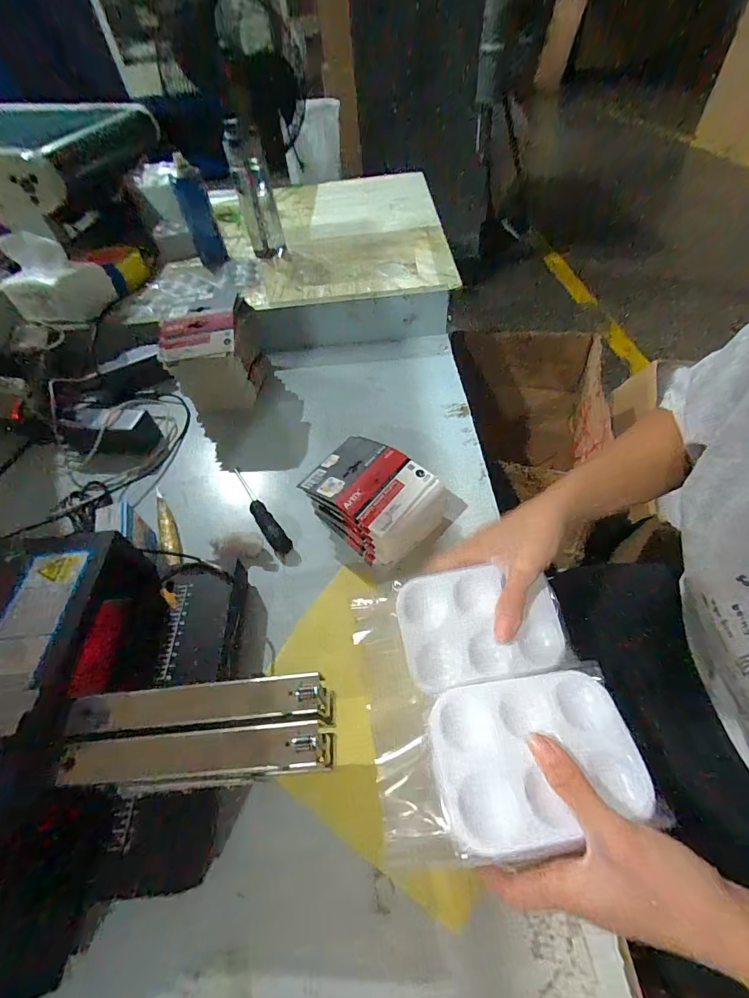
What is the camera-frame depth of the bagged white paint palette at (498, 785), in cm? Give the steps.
Edge pixels: (379, 798), (642, 758)
Real span across the line of sight ≈ 16.8 cm
Span in the image = √((642 - 379)² + (798 - 758)²) = 266 px
Focal length ≈ 390 px
Distance from the camera = focal length × real span / span in the image = 390 × 16.8 / 266 = 24.6 cm
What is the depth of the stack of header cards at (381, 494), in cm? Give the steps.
Edge pixels: (334, 450), (424, 540)
Real span across the line of sight ≈ 15.2 cm
Span in the image = √((424 - 334)² + (540 - 450)²) = 127 px
Distance from the camera = focal length × real span / span in the image = 390 × 15.2 / 127 = 46.7 cm
